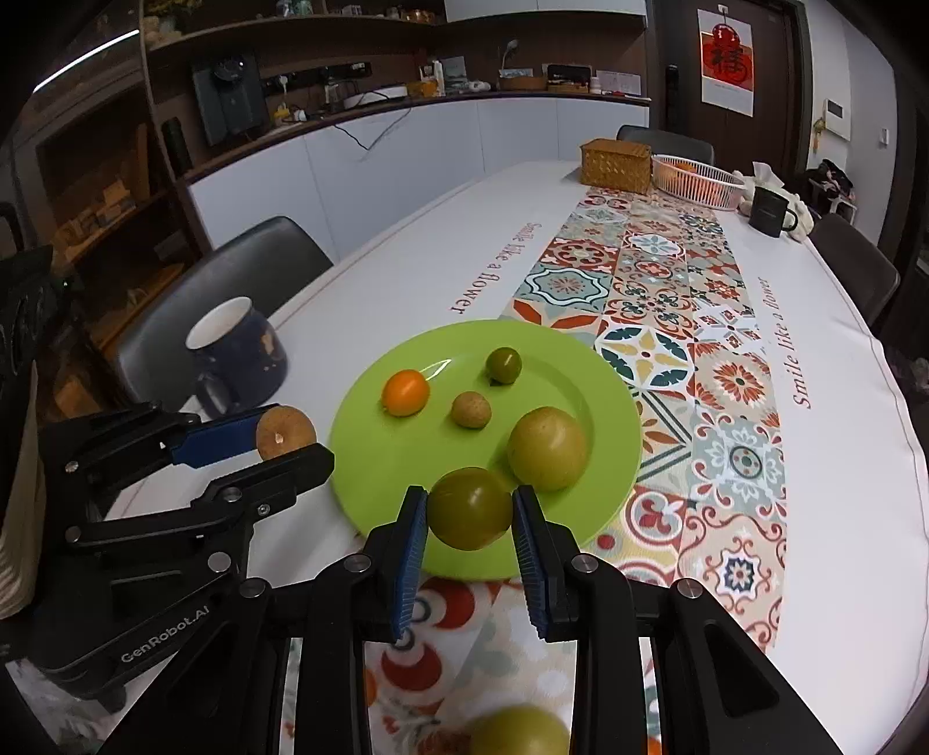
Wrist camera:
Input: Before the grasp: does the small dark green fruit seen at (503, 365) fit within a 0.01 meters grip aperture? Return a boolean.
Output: false
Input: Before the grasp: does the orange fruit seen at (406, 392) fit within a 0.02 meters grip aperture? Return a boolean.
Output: false
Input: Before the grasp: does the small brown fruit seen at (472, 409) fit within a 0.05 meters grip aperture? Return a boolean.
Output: true
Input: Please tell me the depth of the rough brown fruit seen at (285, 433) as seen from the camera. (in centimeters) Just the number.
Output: 13.6
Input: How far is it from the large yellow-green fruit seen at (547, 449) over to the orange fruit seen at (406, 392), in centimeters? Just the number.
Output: 11.3
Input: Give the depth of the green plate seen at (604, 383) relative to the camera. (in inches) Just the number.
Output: 10.0
